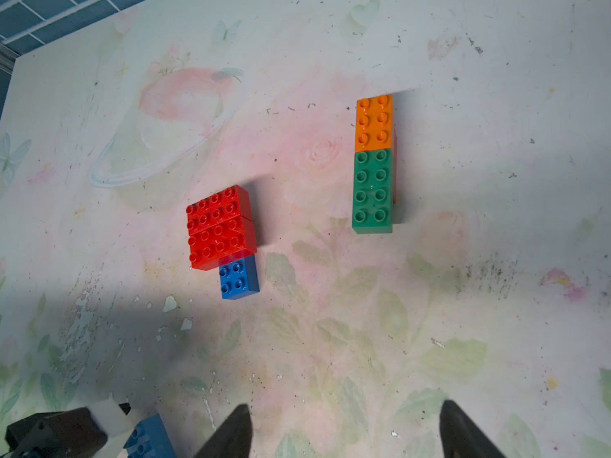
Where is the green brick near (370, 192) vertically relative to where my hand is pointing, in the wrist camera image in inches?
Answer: Target offset 1.1 inches up.
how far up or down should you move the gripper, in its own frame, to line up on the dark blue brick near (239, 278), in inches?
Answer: It's 2.2 inches down.
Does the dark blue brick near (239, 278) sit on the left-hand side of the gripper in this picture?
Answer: yep
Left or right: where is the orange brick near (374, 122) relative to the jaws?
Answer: Looks like right.
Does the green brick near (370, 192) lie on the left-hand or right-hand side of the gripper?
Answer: Right!
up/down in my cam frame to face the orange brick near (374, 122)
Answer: Up, in its own frame.
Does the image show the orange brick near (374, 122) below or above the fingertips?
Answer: The orange brick near (374, 122) appears above the fingertips in the image.
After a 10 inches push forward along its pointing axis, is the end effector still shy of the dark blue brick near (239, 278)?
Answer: nope
